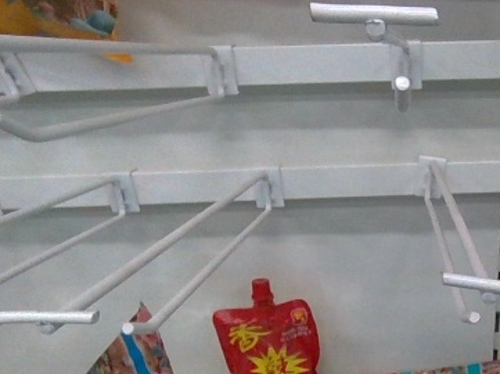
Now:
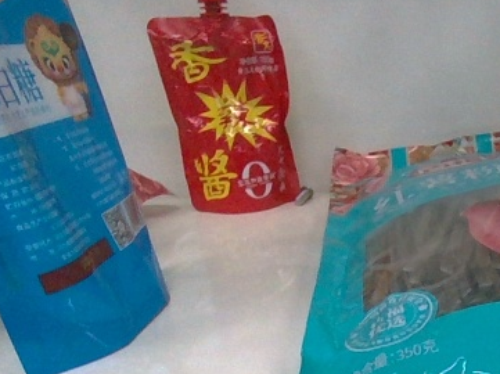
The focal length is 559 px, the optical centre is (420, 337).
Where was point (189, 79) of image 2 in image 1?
[243, 349]
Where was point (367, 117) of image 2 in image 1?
[380, 349]
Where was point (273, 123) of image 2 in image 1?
[307, 370]
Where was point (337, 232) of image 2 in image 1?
out of view
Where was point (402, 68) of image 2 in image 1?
[408, 316]
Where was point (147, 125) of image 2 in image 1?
[205, 363]
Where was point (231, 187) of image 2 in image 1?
out of view
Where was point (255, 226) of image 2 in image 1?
out of view
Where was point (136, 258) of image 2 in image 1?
out of view
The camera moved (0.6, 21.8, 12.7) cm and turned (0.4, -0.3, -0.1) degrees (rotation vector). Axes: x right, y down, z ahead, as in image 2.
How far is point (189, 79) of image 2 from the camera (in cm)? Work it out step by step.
Match in image 1: (243, 349)
Lens distortion: small
With the camera's turn undone = (243, 349) rotated by (-0.4, 0.3, 0.1) degrees = (246, 353)
Parallax in y = 353 − 79 = 274 px
Pixels from centre = 353 − 337 = 16 px
Depth = (focal length × move down − pixels from centre × move ahead) ÷ parallax = (559 × 21.8 − 16 × 12.7) ÷ 274 = (12186.2 − 203.2) ÷ 274 = 11983 ÷ 274 = 43.7 cm
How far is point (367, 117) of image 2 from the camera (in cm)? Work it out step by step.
Match in image 1: (380, 349)
Lens distortion: small
With the camera's turn undone = (380, 349) rotated by (-0.4, 0.3, 0.1) degrees = (383, 353)
Parallax in y = 353 − 117 = 236 px
Pixels from centre = 353 − 337 = 16 px
Depth = (focal length × move down − pixels from centre × move ahead) ÷ parallax = (559 × 21.8 − 16 × 12.7) ÷ 236 = (12186.2 − 203.2) ÷ 236 = 11983 ÷ 236 = 50.8 cm
